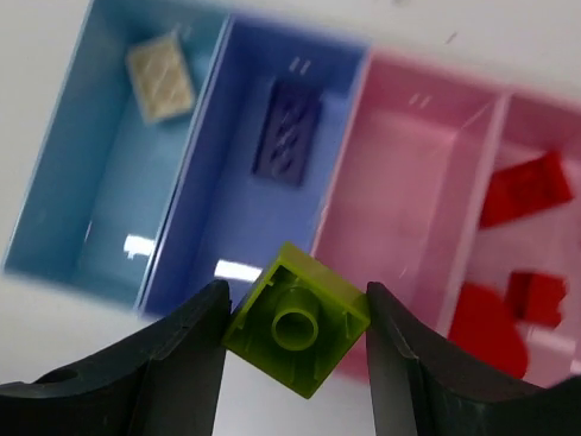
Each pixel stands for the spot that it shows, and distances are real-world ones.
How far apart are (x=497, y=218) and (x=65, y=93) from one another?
0.829ft

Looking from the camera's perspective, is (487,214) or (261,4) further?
(261,4)

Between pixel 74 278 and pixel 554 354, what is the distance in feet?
1.00

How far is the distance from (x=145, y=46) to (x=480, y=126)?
205 mm

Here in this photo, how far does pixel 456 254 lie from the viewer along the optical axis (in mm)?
231

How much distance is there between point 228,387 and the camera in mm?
297

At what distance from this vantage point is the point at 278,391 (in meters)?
0.30

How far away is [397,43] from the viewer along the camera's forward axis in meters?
0.31

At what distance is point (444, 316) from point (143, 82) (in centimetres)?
22.3

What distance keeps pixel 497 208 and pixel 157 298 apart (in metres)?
0.20

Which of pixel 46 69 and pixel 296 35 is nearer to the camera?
pixel 296 35

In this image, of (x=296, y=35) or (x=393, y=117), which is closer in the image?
(x=296, y=35)

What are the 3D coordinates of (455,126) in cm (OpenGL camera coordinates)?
(10.4, 5.8, -29.1)

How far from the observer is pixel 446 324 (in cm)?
22.6

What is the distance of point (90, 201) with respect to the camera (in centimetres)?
30.4

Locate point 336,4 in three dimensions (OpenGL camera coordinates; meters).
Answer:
(0.032, 0.145, -0.318)

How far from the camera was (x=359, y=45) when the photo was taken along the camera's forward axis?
0.24m

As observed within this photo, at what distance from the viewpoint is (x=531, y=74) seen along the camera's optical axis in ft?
1.01

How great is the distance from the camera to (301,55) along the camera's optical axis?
263mm

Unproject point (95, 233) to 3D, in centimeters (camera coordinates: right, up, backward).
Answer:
(-12.6, -1.0, -30.8)

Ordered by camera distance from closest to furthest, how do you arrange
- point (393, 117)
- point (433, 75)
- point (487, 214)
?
point (433, 75), point (487, 214), point (393, 117)

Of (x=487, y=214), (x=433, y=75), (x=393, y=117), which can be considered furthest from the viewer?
(x=393, y=117)

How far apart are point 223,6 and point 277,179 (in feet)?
0.34
